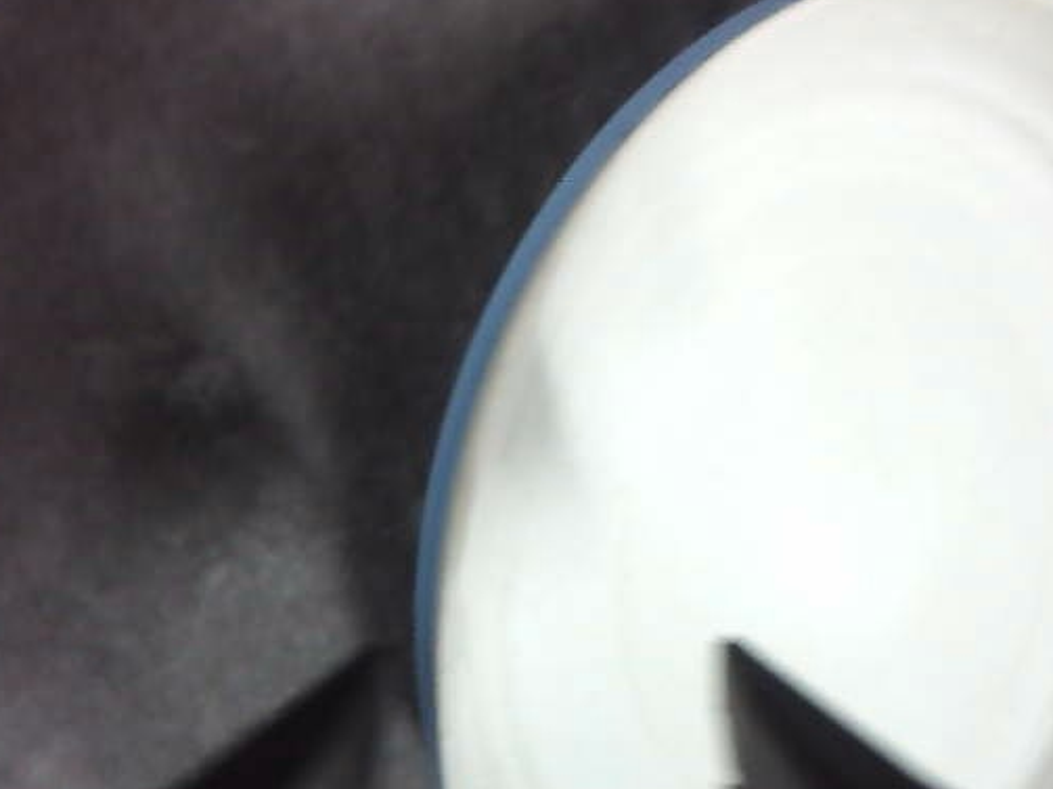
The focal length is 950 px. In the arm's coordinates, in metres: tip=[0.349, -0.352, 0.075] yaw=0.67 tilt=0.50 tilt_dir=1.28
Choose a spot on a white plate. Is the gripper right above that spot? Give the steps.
White plate: at (840, 386)
Spot straight below the gripper: (480, 609)
Offset right in the image ≈ 0.077 m
Offset up in the image ≈ 0.035 m
Image right, in the arm's axes = (cos(yaw), sin(yaw)) = (cos(0.67), sin(0.67)) = (0.784, 0.621)
Image up, in the arm's axes = (-sin(yaw), cos(yaw)) = (-0.621, 0.784)
Move = offset right × image right + offset up × image up = 0.077 × (0.784, 0.621) + 0.035 × (-0.621, 0.784) = (0.039, 0.075) m
Target = tip + move = (0.349, -0.352) + (0.039, 0.075) = (0.388, -0.277) m
Distance to move = √(0.039² + 0.075²) = 0.085 m
Lined up (within 0.02 m)? 0.085 ≥ 0.02, so no
